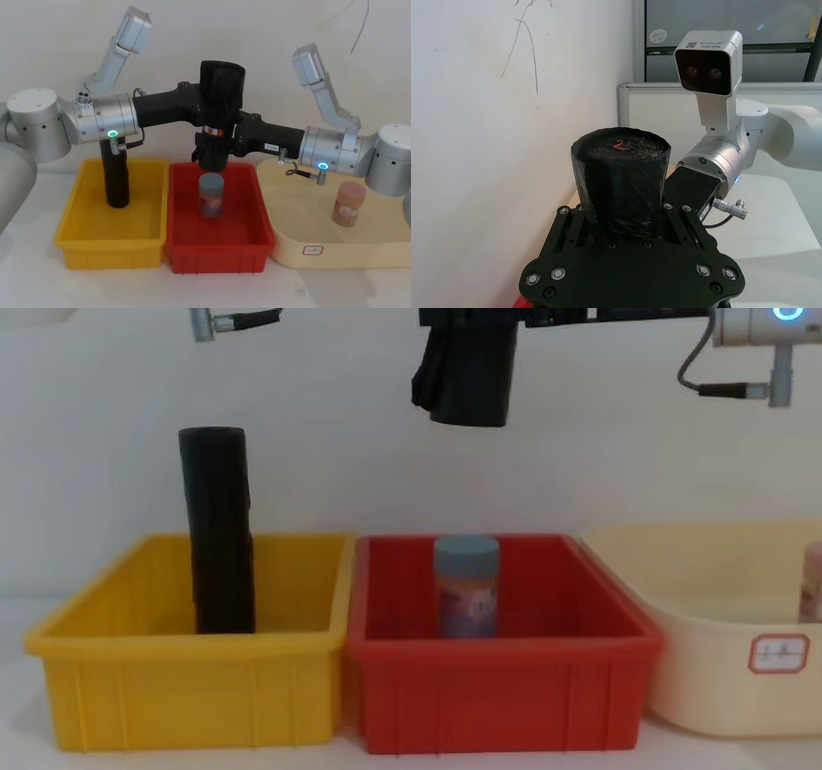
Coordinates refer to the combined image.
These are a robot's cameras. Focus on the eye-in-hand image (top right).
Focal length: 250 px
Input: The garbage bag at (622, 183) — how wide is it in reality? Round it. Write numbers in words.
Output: Five centimetres
